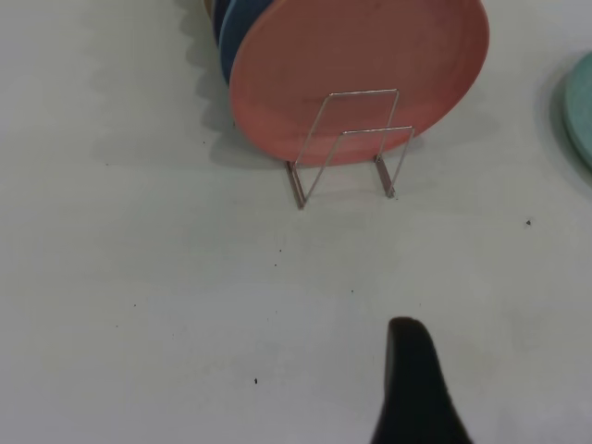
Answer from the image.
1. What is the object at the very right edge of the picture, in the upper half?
It is a round green item, possibly a plate or bowl, only partly in view.
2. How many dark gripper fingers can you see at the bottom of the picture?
You can see one dark gripper finger.
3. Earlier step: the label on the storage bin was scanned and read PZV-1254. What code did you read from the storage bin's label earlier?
The label on the storage bin read PZV-1254.
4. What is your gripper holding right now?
Your gripper doesn't appear to be holding or touching anything in view.
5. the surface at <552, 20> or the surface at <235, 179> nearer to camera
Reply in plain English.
Between the surface at <552, 20> and the surface at <235, 179>, the one closer to the camera is the surface at <235, 179>.
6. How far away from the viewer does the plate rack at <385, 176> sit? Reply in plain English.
Seen from the camera, the plate rack at <385, 176> lies at a depth of 0.511 metres.
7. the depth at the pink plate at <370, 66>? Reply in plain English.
The camera is separated from the pink plate at <370, 66> by 0.432 metres.
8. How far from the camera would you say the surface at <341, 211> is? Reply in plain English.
The distance from the camera to the surface at <341, 211> is 0.492 metres.
